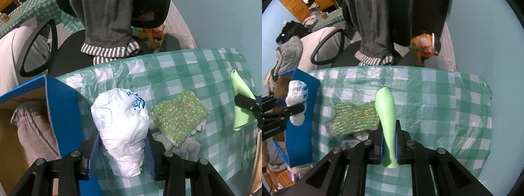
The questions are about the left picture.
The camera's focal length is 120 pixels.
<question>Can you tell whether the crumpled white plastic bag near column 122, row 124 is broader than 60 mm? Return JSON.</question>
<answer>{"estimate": false}</answer>
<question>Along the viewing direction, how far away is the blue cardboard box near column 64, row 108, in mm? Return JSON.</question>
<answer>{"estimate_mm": 174}</answer>
